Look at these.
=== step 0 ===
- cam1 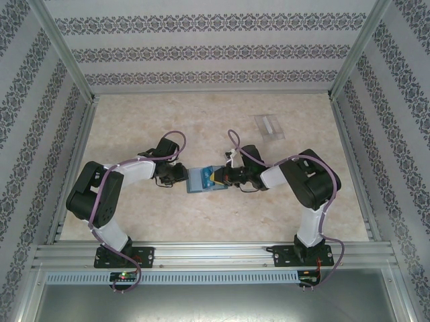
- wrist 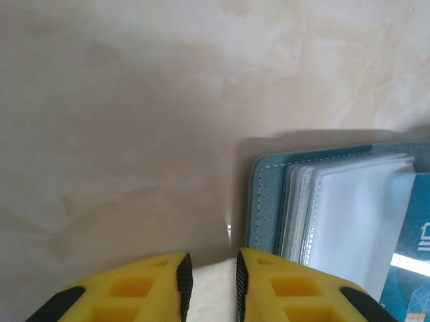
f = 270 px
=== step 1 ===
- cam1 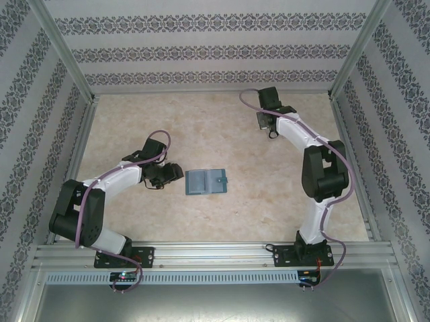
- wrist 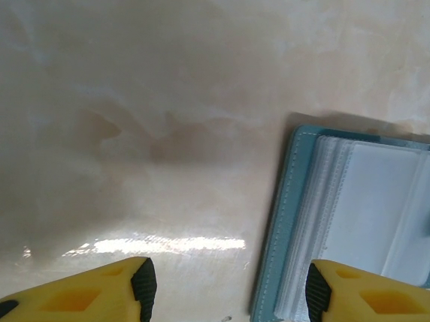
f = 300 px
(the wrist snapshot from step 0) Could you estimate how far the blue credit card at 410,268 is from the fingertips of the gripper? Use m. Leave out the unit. 0.099
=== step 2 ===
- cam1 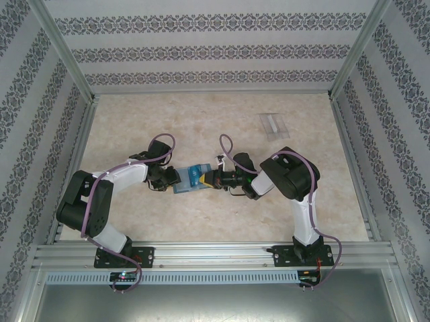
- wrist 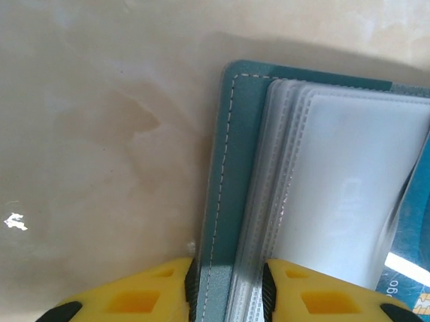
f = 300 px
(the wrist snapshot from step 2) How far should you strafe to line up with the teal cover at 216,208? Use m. left by 0.004
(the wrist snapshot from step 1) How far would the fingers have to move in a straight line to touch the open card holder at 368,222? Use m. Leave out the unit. 0.092
